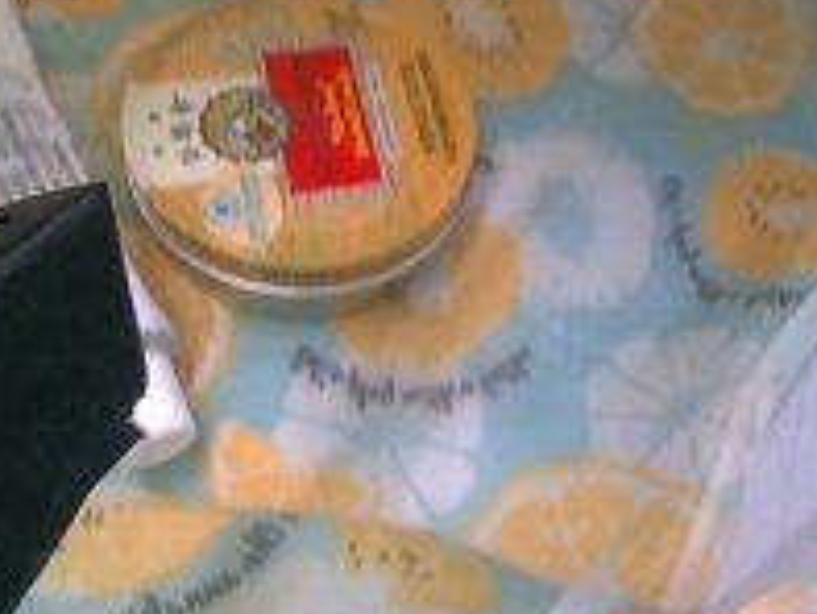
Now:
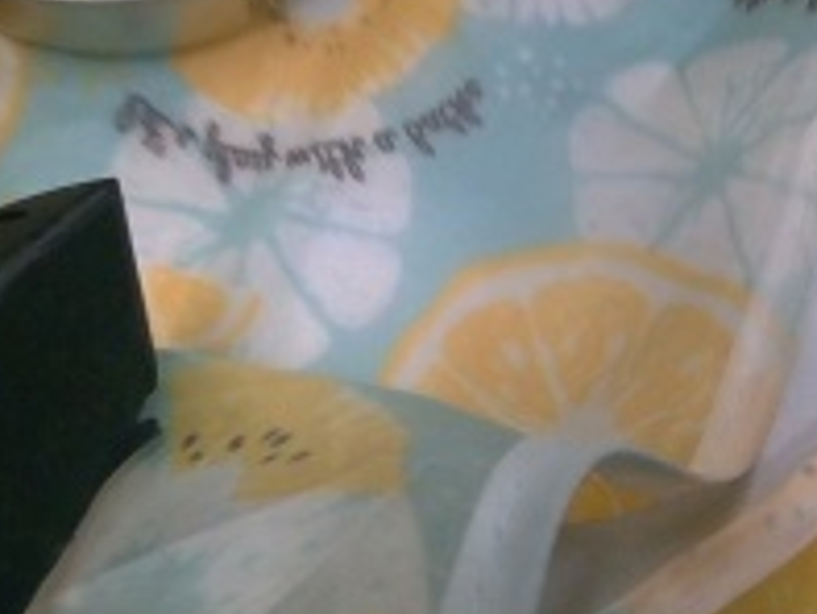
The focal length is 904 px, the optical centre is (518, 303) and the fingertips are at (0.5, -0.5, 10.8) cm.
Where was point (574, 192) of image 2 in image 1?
[589, 425]
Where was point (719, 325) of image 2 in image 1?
[682, 515]
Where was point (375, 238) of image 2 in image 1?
[458, 453]
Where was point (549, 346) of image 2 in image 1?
[572, 528]
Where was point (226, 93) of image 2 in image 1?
[363, 347]
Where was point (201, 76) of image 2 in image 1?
[347, 334]
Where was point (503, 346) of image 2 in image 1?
[542, 527]
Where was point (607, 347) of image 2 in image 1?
[609, 530]
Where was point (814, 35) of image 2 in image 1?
[748, 325]
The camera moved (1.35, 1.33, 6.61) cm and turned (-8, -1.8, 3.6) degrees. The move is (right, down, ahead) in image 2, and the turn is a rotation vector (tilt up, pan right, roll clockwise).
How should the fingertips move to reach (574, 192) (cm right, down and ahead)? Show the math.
Match in image 1: (589, 425)
Lens distortion: small
With the camera's turn undone = (589, 425) rotated by (8, 1.8, -3.6) degrees = (620, 293)
Parallax in y = 293 - 192 = 101 px
Pixels from centre = 293 - 303 = -10 px
Depth = (focal length × move down - pixels from centre × move ahead) / parallax = (904 × 1.33 - (-10) × 6.61) / 101 = (1202.32 - (-66.1)) / 101 = 1268.42 / 101 = 12.6 cm
Right of the camera = (x - centre x) × depth / focal length = (574 - 518) × 12.6 / 904 = 0.8 cm
Down from the camera = (y - centre y) × depth / focal length = (192 - 303) × 12.6 / 904 = -1.5 cm
From the fingertips = (right, down, depth) - fingertips = (0.8, -1.5, 12.6) - (0.5, -0.5, 10.8) = (0.3, -1.0, 1.8) cm
If I closed now, would that point be between the fingertips? no
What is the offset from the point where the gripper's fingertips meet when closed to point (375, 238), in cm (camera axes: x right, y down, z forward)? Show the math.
Match in image 1: (458, 453)
Lens distortion: small
With the camera's turn undone = (458, 453) rotated by (8, 1.8, -3.6) degrees = (493, 328)
Parallax in x = 493 - 375 = 118 px
Pixels from centre = 493 - 518 = -25 px
Depth = (focal length × move right - pixels from centre × move ahead) / parallax = (904 × 1.35 - (-25) × 6.61) / 118 = (1220.4 - (-165.25)) / 118 = 1385.65 / 118 = 11.7 cm
Right of the camera = (x - centre x) × depth / focal length = (375 - 518) × 11.7 / 904 = -1.9 cm
Down from the camera = (y - centre y) × depth / focal length = (238 - 303) × 11.7 / 904 = -0.8 cm
From the fingertips = (right, down, depth) - fingertips = (-1.9, -0.8, 11.7) - (0.5, -0.5, 10.8) = (-2.4, -0.3, 0.9) cm
If I closed now, would that point be between the fingertips? maybe
